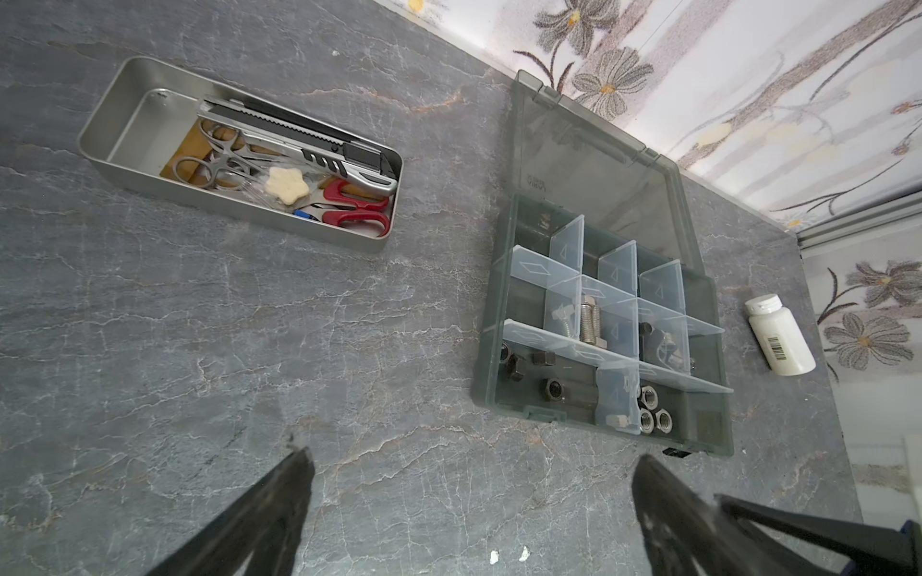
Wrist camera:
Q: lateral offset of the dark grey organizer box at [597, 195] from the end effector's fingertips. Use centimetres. right 16.9 cm
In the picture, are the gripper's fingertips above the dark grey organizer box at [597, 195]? no
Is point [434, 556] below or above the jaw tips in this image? below
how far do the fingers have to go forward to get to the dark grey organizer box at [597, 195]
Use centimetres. about 36.7 cm
